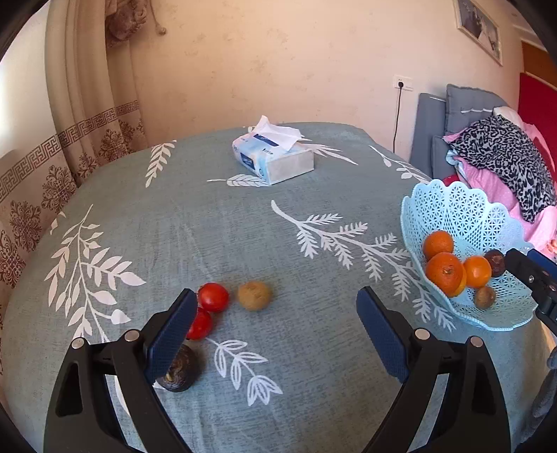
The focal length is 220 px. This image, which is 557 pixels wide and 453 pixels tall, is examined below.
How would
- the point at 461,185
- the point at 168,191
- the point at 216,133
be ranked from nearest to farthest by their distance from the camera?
the point at 461,185 < the point at 168,191 < the point at 216,133

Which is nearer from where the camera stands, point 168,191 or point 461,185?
point 461,185

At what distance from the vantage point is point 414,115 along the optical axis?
45.56 inches

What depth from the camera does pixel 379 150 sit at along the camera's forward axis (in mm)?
437

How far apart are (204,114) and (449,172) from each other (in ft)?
5.002

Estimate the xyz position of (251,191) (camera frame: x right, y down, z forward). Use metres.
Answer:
(-0.040, -0.051, 0.316)

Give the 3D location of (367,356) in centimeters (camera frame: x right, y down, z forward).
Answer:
(7.3, 10.5, 14.3)

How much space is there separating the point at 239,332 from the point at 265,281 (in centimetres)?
5.7

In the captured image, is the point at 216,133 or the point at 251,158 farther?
the point at 216,133

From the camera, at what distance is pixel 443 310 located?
161mm

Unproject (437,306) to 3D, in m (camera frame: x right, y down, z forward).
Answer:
(0.162, 0.081, 0.166)

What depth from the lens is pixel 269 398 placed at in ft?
0.405

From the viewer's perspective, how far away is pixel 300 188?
318 mm

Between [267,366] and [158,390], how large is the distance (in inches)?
3.77

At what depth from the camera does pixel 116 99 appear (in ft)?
2.203

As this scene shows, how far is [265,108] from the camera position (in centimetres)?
99.1

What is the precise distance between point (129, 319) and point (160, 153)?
388 mm

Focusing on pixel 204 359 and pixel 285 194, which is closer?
pixel 204 359

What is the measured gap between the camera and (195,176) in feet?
1.198

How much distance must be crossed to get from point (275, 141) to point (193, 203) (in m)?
0.165

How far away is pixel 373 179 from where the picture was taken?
0.341 meters

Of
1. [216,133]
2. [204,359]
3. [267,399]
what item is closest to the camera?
[267,399]

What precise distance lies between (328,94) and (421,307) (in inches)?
45.70
